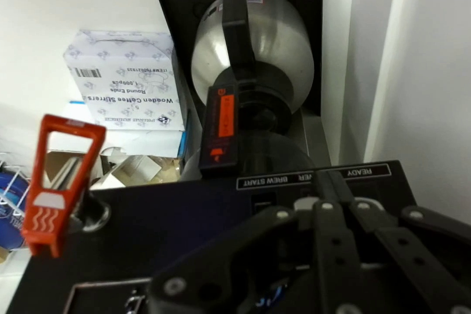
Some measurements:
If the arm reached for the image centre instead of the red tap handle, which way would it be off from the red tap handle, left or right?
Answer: right
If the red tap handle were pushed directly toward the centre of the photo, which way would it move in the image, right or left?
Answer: right
